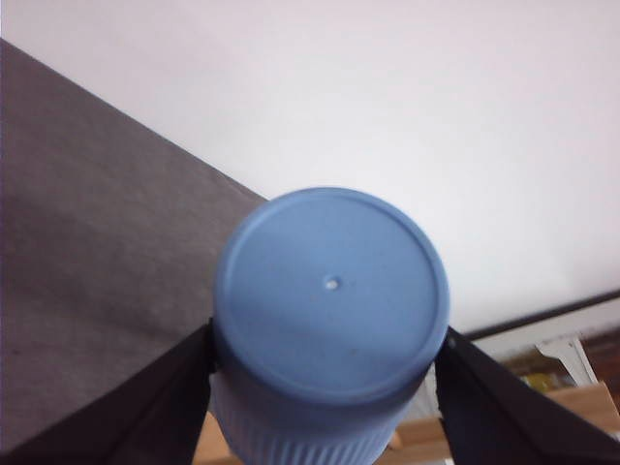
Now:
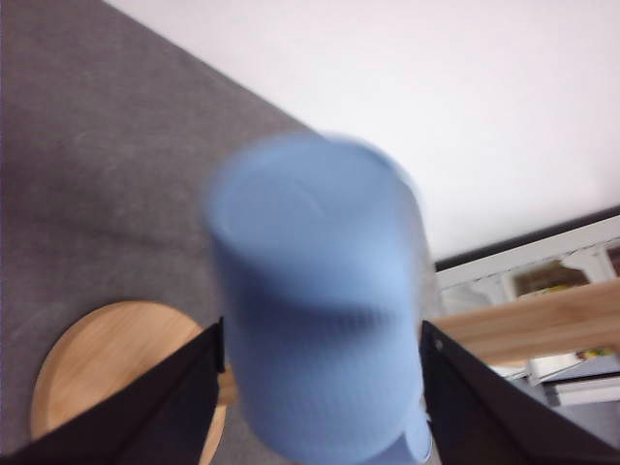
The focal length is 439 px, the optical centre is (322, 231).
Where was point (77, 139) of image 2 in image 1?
[128, 249]
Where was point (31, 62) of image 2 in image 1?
[98, 187]
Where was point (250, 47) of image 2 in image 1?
[267, 167]
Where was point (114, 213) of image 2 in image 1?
[152, 312]
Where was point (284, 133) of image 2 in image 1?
hidden
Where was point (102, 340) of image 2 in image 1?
hidden
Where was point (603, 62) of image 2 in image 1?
[562, 185]
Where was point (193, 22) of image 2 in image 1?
[223, 149]
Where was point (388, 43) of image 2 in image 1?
[382, 167]
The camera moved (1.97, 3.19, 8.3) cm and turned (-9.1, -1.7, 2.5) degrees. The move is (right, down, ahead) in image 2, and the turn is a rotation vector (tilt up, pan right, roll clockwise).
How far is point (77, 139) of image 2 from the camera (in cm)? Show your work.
Same point in image 1: (128, 249)
Lens distortion: small
Corrected for the turn = (128, 249) rotated by (9.1, 1.7, -2.5) degrees = (142, 187)
Disparity in x = 142 - 77 = 65 px
Pixels from centre = 142 - 322 = -180 px
Depth = (focal length · move right - pixels from centre · move ahead) / disparity = (439 · 1.97 - (-180) · 8.3) / 65 = (864.83 - (-1494)) / 65 = 2358.83 / 65 = 36.3 cm
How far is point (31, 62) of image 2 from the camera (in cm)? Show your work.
Same point in image 1: (98, 187)
Lens distortion: small
Corrected for the turn = (98, 187) rotated by (9.1, 1.7, -2.5) degrees = (105, 126)
Disparity in x = 105 - 31 = 74 px
Pixels from centre = 105 - 322 = -217 px
Depth = (focal length · move right - pixels from centre · move ahead) / disparity = (439 · 1.97 - (-217) · 8.3) / 74 = (864.83 - (-1801.1)) / 74 = 2665.93 / 74 = 36.0 cm
